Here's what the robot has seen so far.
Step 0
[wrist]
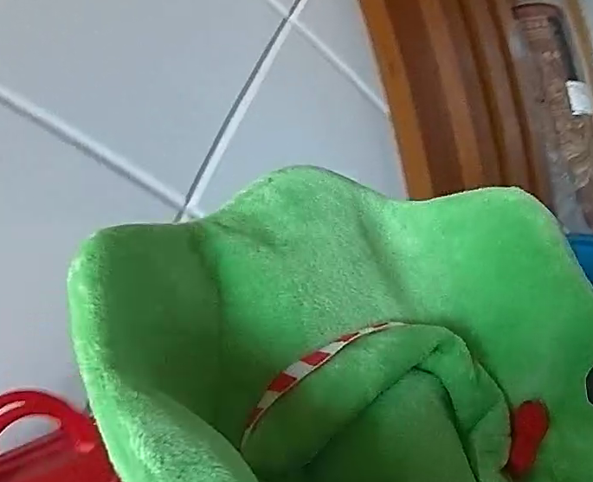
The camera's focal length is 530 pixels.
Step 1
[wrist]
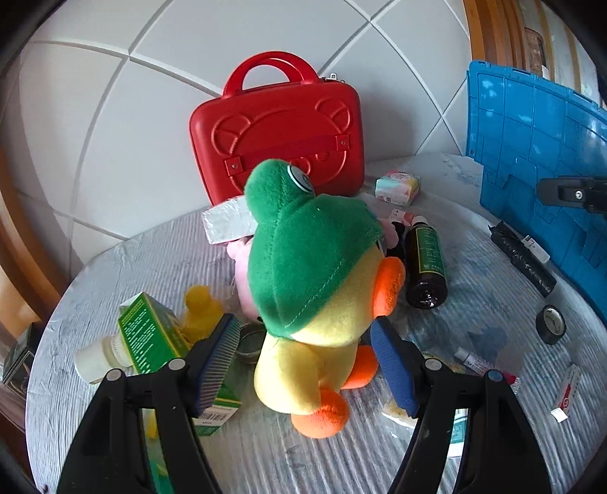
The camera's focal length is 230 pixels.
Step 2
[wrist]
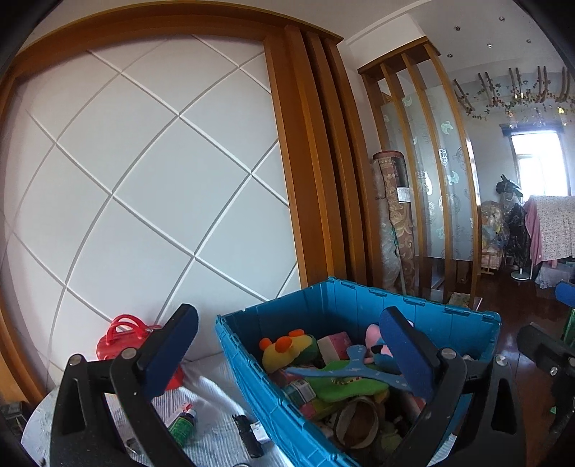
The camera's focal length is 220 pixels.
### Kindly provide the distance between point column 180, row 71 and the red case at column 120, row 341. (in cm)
111.1 cm.

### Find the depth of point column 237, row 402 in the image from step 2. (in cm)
53.4 cm.

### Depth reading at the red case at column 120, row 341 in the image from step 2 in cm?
51.6 cm.

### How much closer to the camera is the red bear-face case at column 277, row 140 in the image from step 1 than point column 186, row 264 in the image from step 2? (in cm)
46.3 cm.

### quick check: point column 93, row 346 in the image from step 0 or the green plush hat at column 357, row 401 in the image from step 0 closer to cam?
Point column 93, row 346 in the image from step 0.

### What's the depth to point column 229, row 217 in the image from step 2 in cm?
86.6 cm.

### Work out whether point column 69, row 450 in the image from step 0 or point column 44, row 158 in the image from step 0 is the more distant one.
Point column 44, row 158 in the image from step 0.

